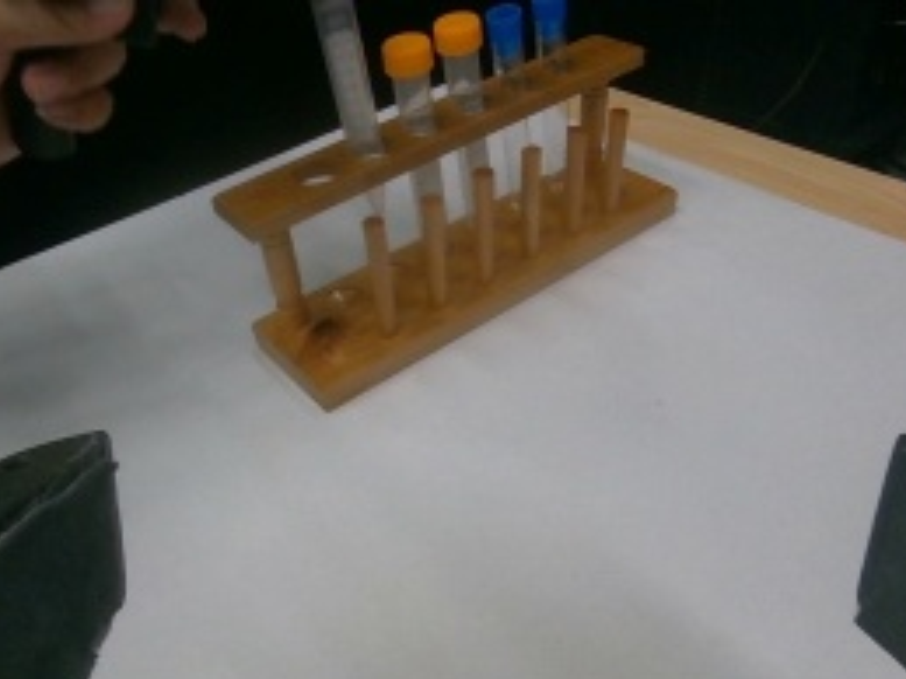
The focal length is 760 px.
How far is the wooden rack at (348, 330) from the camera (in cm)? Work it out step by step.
Actual span ≈ 19.2 cm
Opposite edges: (278, 299), (624, 147)
Span in pixels = √((624 − 278)² + (299 − 147)²) = 378 px
Depth = focal length × actual span ÷ span in pixels = 760 × 19.2 ÷ 378 = 38.6 cm
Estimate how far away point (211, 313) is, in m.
0.413
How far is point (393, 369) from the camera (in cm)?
35.8
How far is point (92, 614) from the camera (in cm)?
8.0
